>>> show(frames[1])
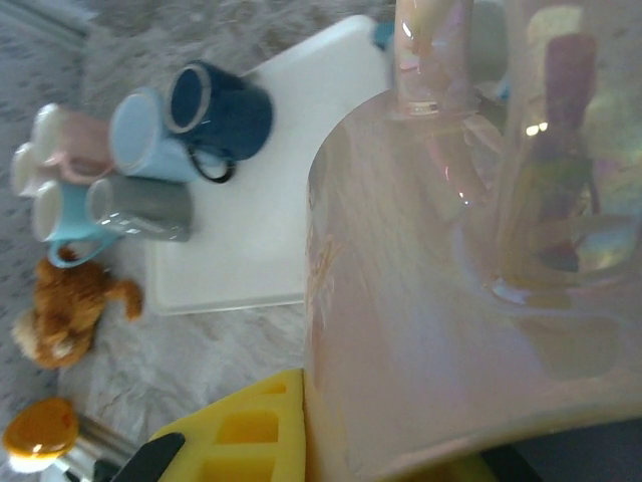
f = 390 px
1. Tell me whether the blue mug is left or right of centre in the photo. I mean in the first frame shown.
Left.
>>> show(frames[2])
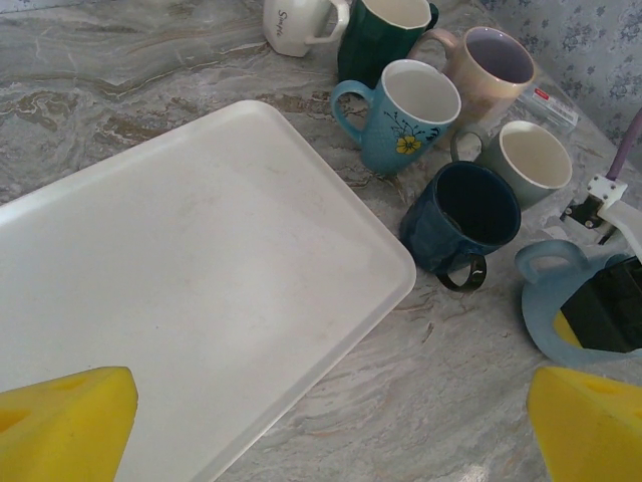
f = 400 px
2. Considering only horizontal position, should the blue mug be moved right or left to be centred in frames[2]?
Left.
